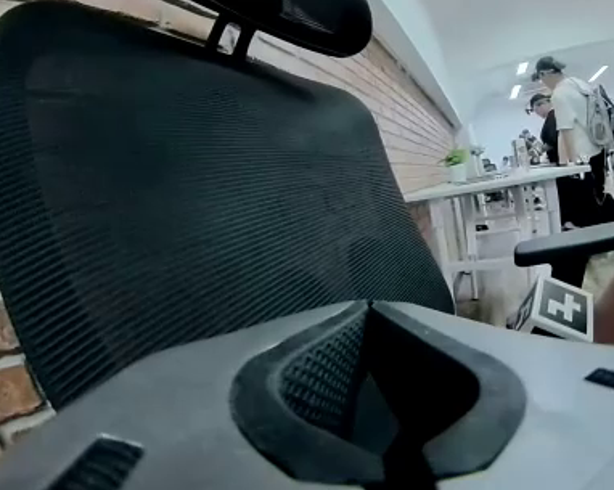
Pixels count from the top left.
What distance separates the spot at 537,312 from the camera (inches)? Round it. 5
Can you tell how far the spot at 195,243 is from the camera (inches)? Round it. 8
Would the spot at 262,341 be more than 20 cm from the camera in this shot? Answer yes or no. no
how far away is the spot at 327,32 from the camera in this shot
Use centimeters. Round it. 30
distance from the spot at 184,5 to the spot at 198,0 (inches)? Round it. 6
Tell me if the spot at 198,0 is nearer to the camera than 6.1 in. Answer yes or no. no
